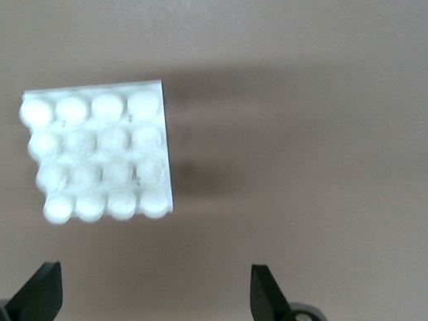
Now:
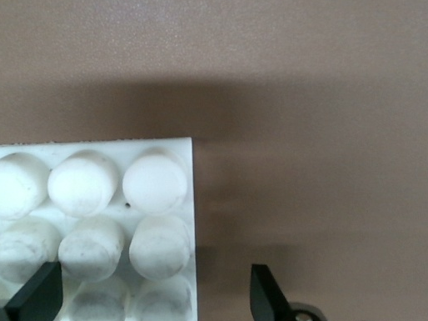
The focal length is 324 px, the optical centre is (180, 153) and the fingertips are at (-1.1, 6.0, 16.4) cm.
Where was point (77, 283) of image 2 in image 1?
[106, 158]
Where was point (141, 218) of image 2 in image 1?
[137, 124]
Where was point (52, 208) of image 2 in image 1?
[93, 119]
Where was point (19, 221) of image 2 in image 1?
[77, 127]
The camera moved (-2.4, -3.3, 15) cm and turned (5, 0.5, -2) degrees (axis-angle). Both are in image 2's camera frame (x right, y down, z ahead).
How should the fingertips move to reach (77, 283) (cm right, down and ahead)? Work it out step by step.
In image 1: (106, 158)
Lens distortion: small
Corrected for the turn = (106, 158) rotated by (-5, -0.5, 2) degrees = (102, 184)
Parallax in y = 184 - 283 = -99 px
Pixels from centre = 184 - 153 = 31 px
Depth = (focal length * move down - pixels from centre * move ahead) / parallax = (324 * (-3.3) - 31 * 15) / (-99) = (-1069.2 - 465) / (-99) = -1534.2 / (-99) = 15.5 cm
Right of the camera = (x - centre x) * depth / focal length = (77 - 180) * 15.5 / 324 = -4.9 cm
Down from the camera = (y - centre y) * depth / focal length = (283 - 153) * 15.5 / 324 = 6.2 cm
Offset = (right, down, depth) - fingertips = (-4.9, 6.2, 15.5) - (-1.1, 6.0, 16.4) = (-3.8, 0.2, -0.9) cm
Would closing now pinch that exact spot? maybe
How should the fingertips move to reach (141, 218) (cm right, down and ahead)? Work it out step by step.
In image 1: (137, 124)
Lens distortion: small
Corrected for the turn = (137, 124) rotated by (-5, -0.5, 2) degrees = (135, 151)
Parallax in y = 151 - 218 = -67 px
Pixels from centre = 151 - 153 = -2 px
Depth = (focal length * move down - pixels from centre * move ahead) / parallax = (324 * (-3.3) - (-2) * 15) / (-67) = (-1069.2 - (-30)) / (-67) = -1039.2 / (-67) = 15.5 cm
Right of the camera = (x - centre x) * depth / focal length = (141 - 180) * 15.5 / 324 = -1.9 cm
Down from the camera = (y - centre y) * depth / focal length = (218 - 153) * 15.5 / 324 = 3.1 cm
Offset = (right, down, depth) - fingertips = (-1.9, 3.1, 15.5) - (-1.1, 6.0, 16.4) = (-0.8, -2.9, -0.9) cm
Would closing now pinch that exact spot? no
